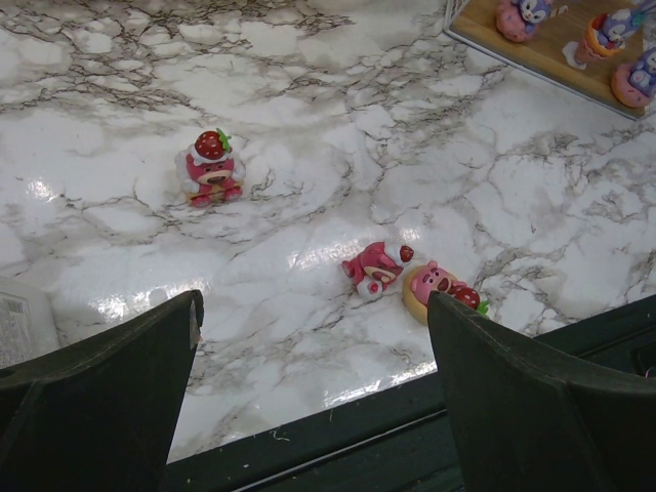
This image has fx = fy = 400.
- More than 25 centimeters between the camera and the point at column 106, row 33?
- yes
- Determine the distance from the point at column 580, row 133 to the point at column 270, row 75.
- 38.9 centimeters
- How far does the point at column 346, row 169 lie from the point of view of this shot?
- 39.5 centimeters
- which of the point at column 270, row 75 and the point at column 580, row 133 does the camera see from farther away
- the point at column 580, row 133
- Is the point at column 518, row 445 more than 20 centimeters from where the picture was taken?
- no
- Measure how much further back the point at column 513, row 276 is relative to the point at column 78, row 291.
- 11.5 centimeters
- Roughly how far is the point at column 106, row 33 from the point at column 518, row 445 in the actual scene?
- 43.8 centimeters
